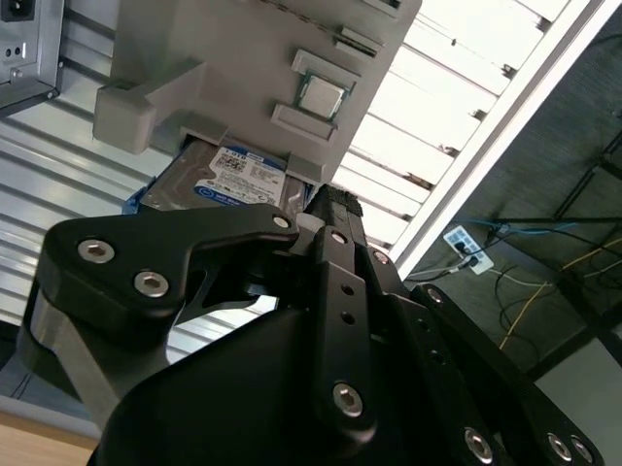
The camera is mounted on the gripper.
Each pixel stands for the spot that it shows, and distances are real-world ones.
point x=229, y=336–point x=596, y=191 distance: 151.3 cm
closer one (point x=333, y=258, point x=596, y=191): point x=333, y=258
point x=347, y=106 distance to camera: 33.6 cm
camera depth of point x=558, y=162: 122.1 cm
